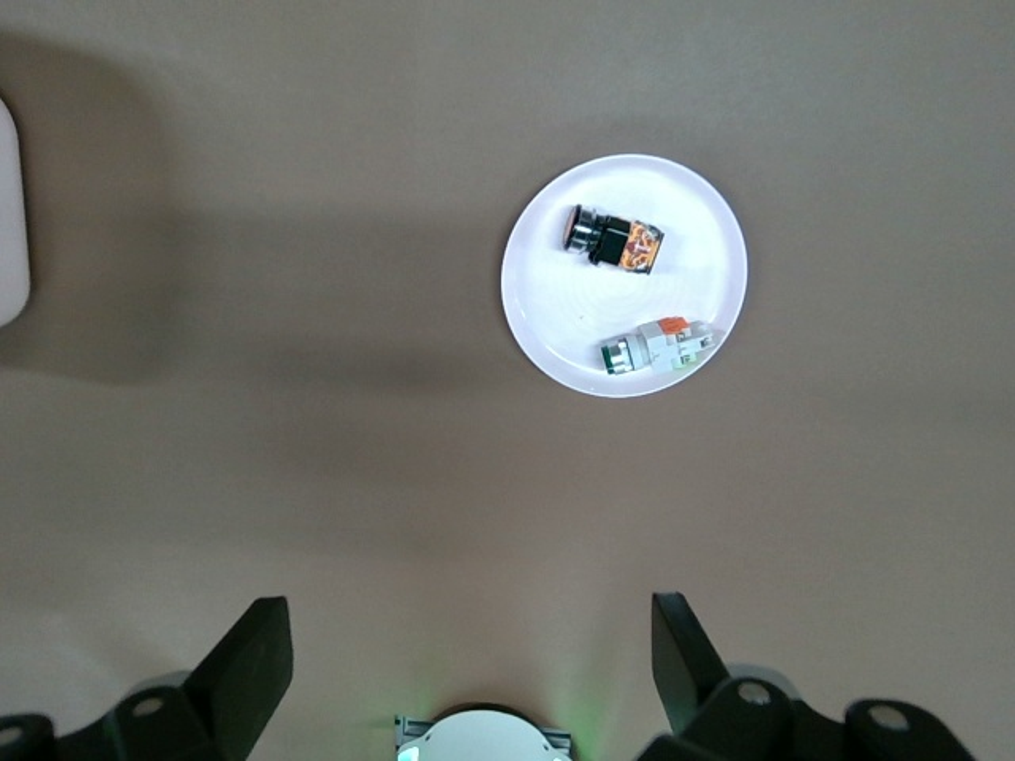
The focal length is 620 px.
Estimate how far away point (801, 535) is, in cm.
53.3
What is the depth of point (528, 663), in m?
0.598
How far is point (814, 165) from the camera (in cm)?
43.0
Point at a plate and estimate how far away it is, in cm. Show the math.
Location: (568, 305)
Opposite edges: (501, 275), (746, 275)
Span in the image = 746 − 501 = 245 px
Physical span ≈ 17.6 cm
Distance from the camera = focal length × physical span ÷ span in the image = 620 × 17.6 ÷ 245 = 44.5 cm
